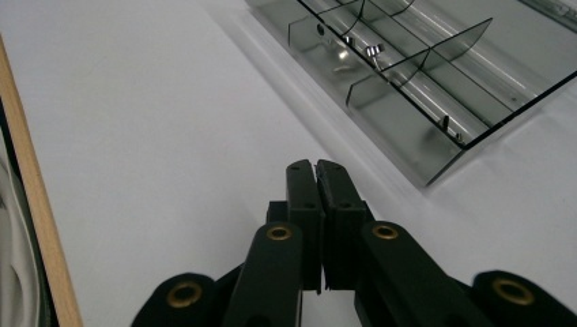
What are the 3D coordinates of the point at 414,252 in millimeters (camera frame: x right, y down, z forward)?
(26, 19, 62)

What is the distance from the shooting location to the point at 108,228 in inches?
5.36

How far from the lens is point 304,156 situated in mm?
161

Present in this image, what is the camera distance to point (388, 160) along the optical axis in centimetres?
16.2

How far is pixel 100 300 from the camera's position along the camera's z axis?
0.398 feet

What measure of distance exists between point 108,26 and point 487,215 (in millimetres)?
266

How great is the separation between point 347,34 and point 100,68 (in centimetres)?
16.6

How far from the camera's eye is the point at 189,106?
0.573 ft

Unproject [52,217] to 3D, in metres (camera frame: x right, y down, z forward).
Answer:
(-0.111, 0.025, 0.138)

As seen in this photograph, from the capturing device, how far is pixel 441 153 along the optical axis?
12.5 cm

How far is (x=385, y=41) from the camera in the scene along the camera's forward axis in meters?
0.20

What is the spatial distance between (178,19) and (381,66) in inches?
5.84

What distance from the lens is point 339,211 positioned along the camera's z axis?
75 mm

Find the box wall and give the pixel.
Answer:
(408, 136)

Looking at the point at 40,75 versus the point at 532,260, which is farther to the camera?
the point at 40,75

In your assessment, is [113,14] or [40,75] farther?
[113,14]

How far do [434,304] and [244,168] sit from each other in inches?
4.67
